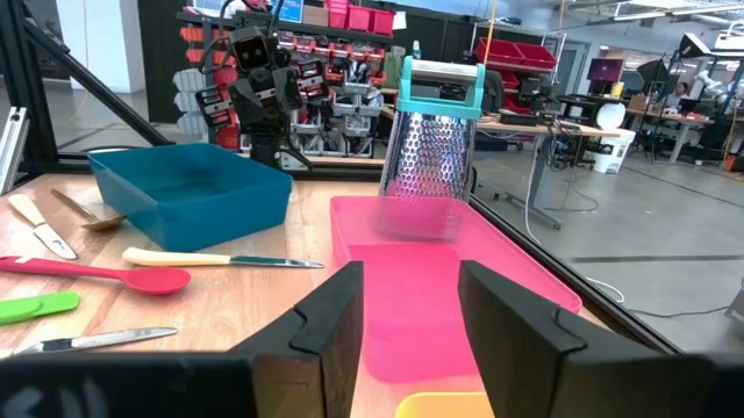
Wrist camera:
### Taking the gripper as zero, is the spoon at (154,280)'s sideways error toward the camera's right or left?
Left

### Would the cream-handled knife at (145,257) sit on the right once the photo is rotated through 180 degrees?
Yes

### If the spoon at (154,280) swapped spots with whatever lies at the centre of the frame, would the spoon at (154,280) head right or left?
Right

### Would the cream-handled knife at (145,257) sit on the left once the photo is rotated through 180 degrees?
No

